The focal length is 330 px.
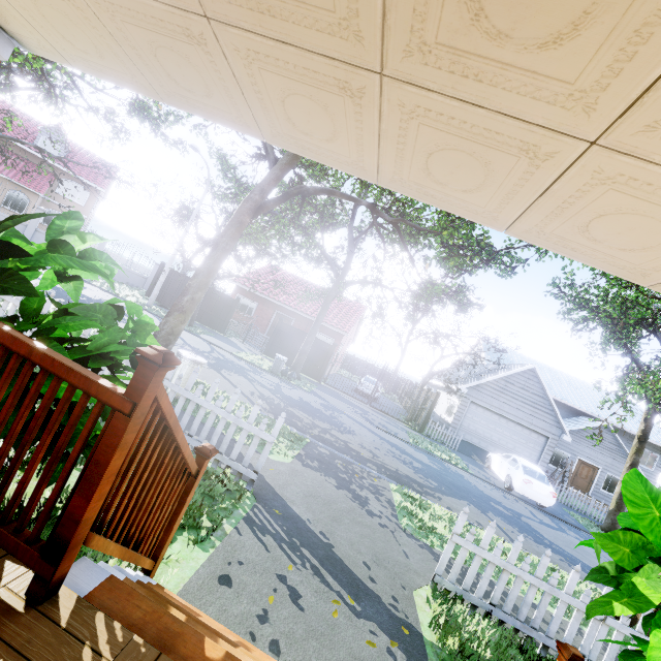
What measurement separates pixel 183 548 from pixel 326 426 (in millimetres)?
8312

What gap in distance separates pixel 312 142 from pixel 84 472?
2.41 meters

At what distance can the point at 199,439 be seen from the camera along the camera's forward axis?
16.3 feet

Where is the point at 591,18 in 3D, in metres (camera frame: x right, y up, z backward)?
(0.82, 0.98, -1.04)

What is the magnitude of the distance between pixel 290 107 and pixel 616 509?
21199 millimetres

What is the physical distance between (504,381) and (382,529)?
720 inches

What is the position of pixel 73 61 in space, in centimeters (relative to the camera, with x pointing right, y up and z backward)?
(-224, 235, -289)

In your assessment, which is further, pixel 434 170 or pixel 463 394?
pixel 463 394

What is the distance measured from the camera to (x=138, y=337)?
3213 millimetres

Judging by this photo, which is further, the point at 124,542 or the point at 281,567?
the point at 281,567

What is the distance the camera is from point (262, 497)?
15.6ft

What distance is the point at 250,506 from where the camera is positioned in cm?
439

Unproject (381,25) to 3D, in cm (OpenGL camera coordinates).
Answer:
(21, 126, -136)

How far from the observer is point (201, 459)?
255cm

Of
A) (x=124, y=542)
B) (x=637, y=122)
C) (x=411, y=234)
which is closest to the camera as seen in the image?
(x=637, y=122)

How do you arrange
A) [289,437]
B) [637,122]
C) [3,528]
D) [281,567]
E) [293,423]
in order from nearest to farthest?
[637,122]
[3,528]
[281,567]
[289,437]
[293,423]

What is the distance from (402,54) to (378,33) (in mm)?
129

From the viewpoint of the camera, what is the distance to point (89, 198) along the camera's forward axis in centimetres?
3053

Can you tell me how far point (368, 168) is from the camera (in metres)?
2.41

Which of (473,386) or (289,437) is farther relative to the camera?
(473,386)

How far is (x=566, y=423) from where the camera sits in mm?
25625

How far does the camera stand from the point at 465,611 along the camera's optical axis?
410cm

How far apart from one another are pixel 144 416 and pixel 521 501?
1699 cm
